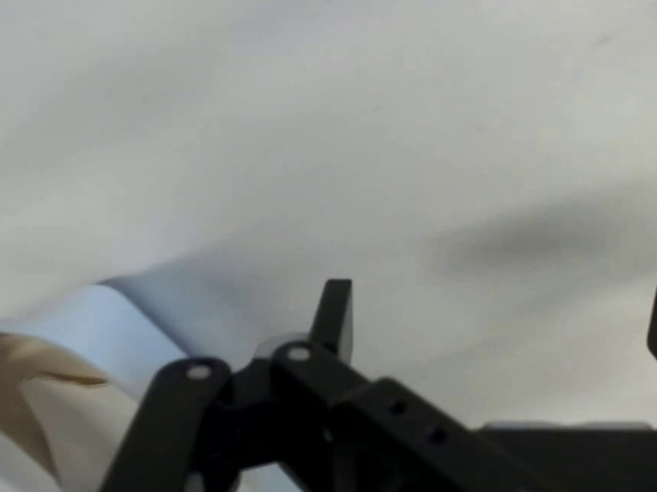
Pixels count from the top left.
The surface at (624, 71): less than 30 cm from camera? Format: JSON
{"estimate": true}

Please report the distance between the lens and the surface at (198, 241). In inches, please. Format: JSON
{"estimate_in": 8.4}

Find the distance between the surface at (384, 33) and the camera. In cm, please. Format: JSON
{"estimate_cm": 15.4}

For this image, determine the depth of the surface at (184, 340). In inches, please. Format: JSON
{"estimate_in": 9.8}

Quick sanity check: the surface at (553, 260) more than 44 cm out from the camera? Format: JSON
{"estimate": false}

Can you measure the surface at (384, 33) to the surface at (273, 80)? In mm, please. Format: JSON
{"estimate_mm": 36}

